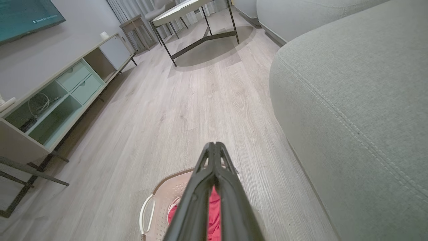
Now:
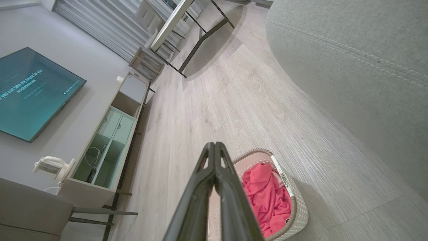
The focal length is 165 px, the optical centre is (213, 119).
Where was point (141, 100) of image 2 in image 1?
[119, 67]
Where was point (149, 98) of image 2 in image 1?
[127, 68]
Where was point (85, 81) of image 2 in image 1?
[63, 19]
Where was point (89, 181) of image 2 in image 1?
[23, 130]
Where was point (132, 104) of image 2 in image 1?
[106, 67]
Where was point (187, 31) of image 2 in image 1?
[193, 23]
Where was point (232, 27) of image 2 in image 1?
[237, 42]
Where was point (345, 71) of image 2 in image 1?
[329, 129]
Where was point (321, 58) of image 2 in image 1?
[313, 109]
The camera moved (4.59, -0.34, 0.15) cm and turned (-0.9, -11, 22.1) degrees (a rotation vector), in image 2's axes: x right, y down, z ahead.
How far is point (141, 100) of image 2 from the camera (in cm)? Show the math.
Same point in image 1: (119, 67)
Lens distortion: small
With the camera's turn undone = (119, 67) rotated by (0.9, 11, -22.1) degrees = (145, 99)
Disparity in x = 145 − 141 = 4 px, too small to triangulate
Depth by eye ≈ 237.8 cm
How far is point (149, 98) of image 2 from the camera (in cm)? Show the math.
Same point in image 1: (127, 68)
Lens distortion: small
With the camera's turn undone = (127, 68) rotated by (0.9, 11, -22.1) degrees = (151, 97)
Disparity in x = 151 − 149 = 2 px, too small to triangulate
Depth by eye ≈ 296.5 cm
